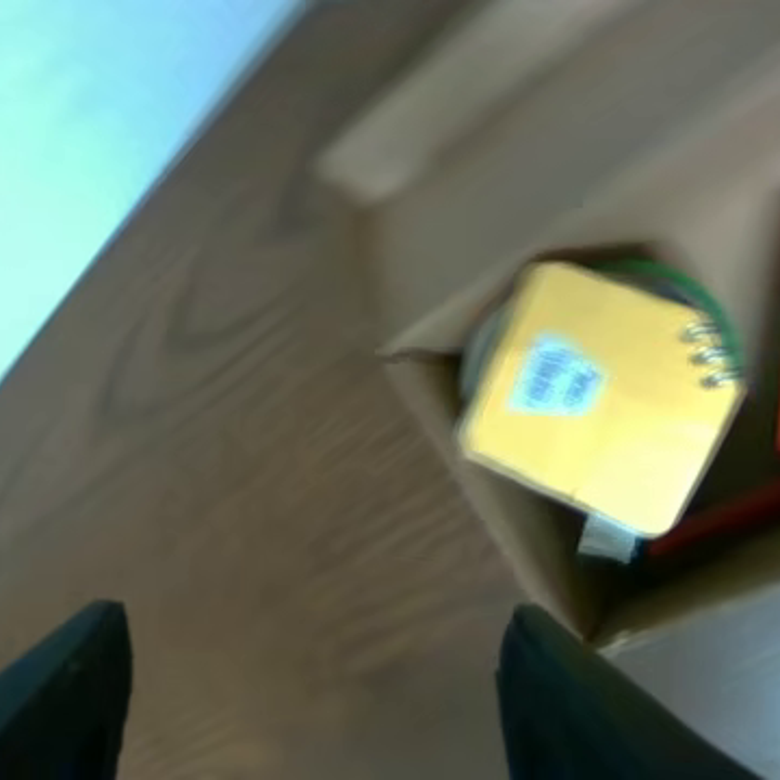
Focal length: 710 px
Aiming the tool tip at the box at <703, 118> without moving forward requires 0.134 meters to the right and 0.051 meters up.
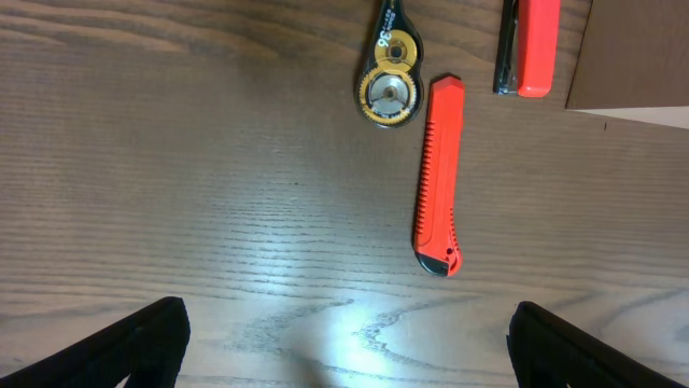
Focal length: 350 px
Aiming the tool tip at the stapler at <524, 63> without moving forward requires 0.113 meters to the right and 0.050 meters up.
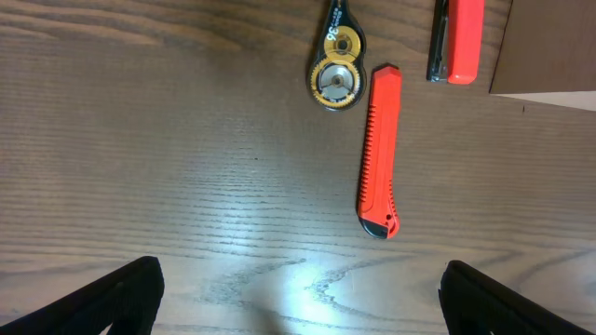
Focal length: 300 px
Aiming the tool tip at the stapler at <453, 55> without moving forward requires 0.112 meters to the right and 0.050 meters up.
